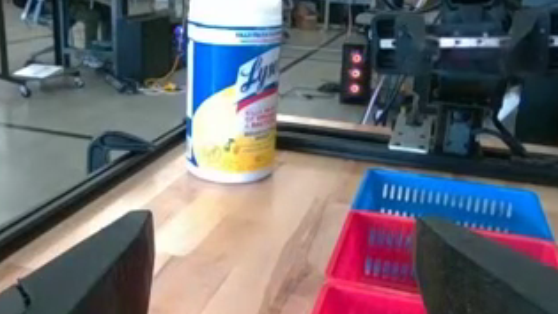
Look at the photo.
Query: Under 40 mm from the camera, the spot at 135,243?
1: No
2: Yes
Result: 1
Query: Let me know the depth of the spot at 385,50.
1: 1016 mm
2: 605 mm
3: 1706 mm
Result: 2
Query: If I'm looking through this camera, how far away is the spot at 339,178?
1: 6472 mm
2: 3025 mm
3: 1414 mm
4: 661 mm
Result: 4
